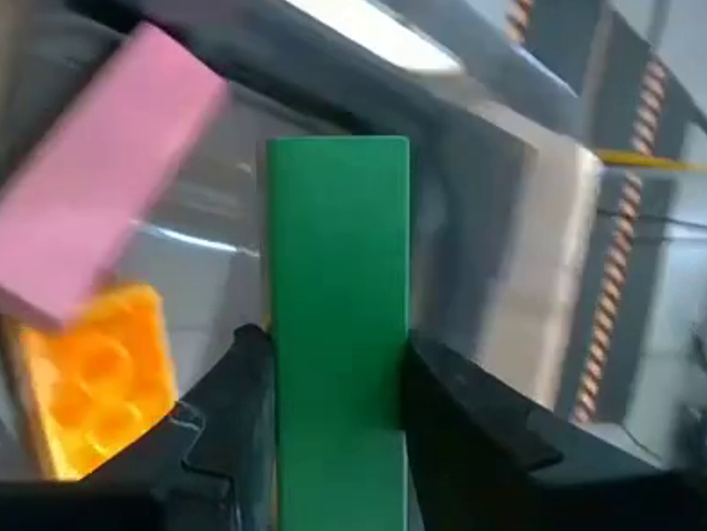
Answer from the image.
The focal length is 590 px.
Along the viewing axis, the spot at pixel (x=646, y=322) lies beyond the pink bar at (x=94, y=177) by 2553 mm.
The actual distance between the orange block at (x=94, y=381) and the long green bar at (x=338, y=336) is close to 72 mm.
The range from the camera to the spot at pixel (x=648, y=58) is 2300 mm.
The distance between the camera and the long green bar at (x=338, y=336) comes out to 96 mm.
